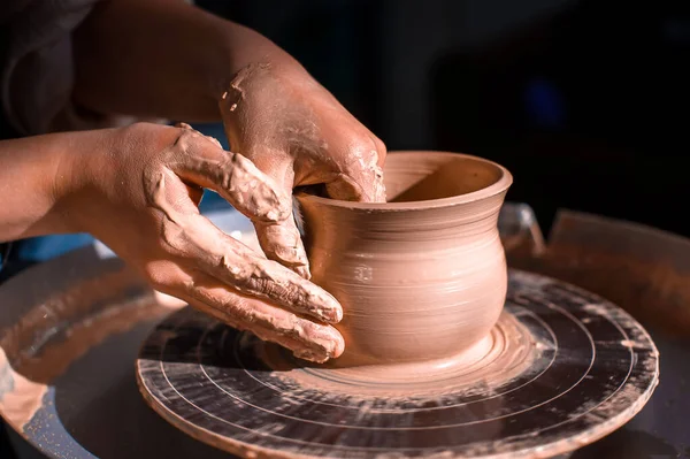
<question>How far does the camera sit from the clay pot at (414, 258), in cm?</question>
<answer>63.5 centimetres</answer>
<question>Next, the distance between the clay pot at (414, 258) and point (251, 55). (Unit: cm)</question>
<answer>18.3 centimetres</answer>
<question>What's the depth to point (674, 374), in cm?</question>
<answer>71.4 centimetres</answer>
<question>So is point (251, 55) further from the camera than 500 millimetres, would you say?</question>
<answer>Yep</answer>
